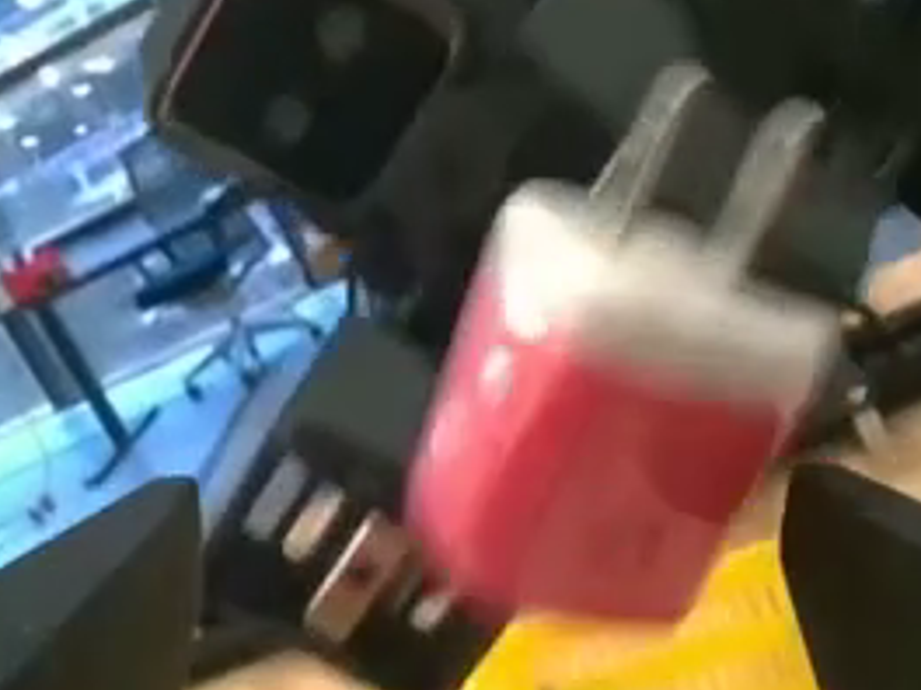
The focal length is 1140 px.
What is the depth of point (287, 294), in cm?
470.3
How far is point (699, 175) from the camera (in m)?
0.121
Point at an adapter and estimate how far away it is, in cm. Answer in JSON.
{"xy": [622, 426], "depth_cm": 9.9}
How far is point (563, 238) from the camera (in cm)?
10.6
